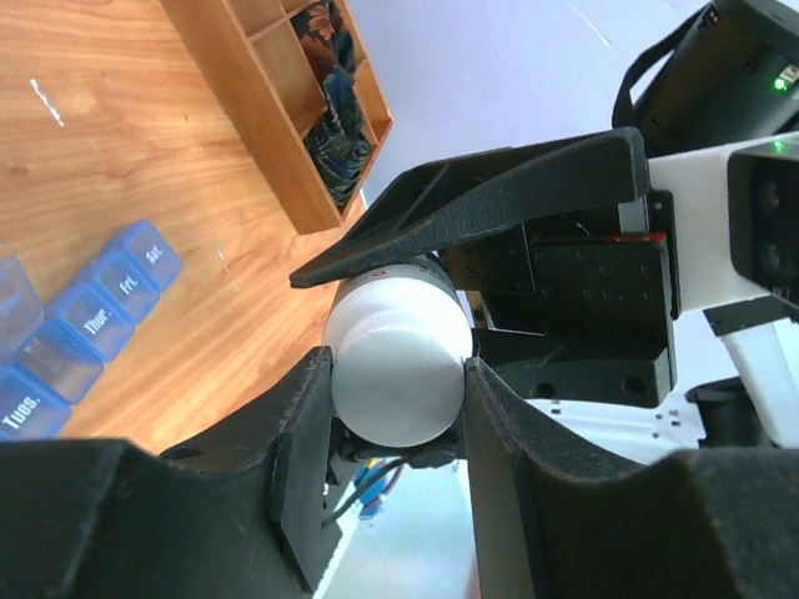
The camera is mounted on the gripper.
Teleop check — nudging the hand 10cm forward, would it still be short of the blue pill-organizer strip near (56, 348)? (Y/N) N
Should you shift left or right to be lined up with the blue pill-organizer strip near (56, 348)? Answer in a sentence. Compared with the jaws, the blue pill-organizer strip near (56, 348) is off to the left.
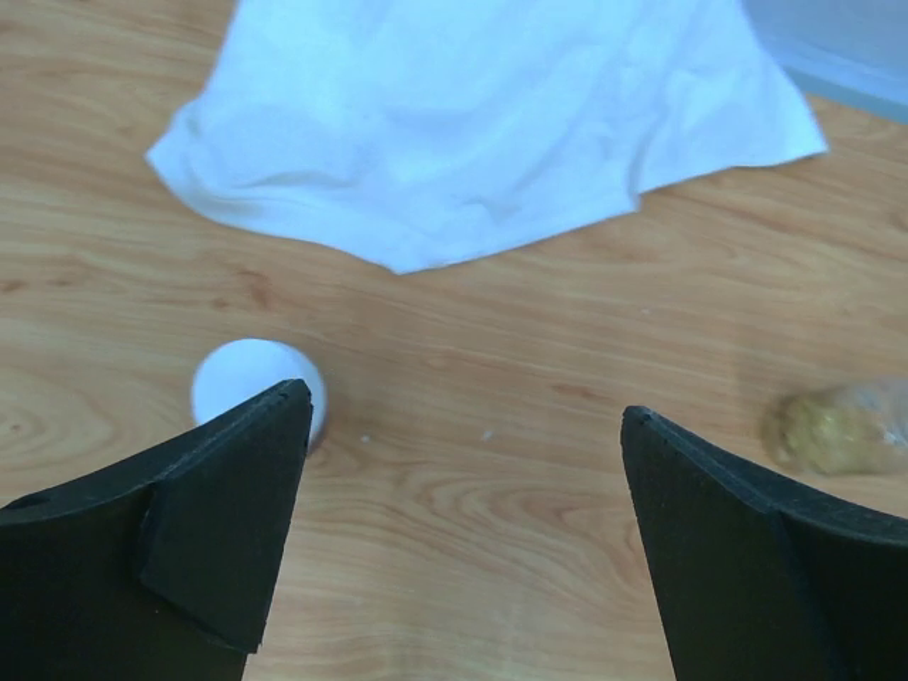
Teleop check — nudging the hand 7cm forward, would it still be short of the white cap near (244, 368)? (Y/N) N
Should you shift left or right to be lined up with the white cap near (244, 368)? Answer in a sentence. Compared with the jaws, the white cap near (244, 368) is off to the left.
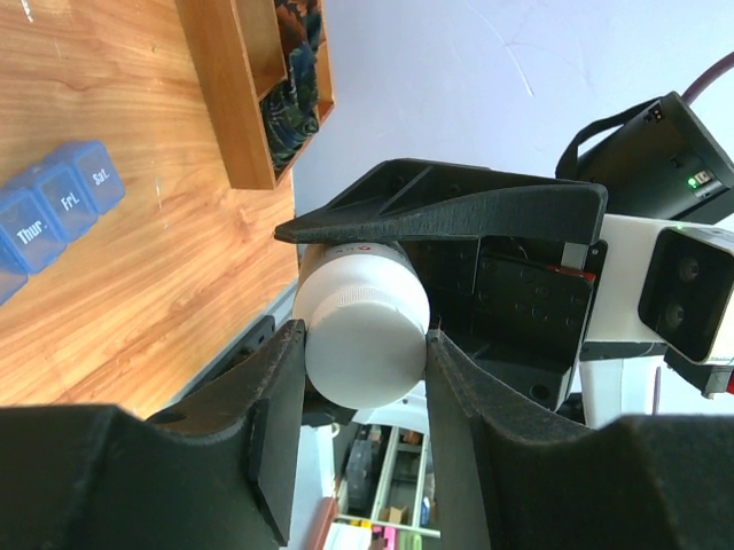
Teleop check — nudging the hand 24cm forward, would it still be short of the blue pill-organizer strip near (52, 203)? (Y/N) N
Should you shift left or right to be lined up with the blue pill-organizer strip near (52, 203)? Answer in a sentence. Compared with the jaws, the blue pill-organizer strip near (52, 203) is off to the left.
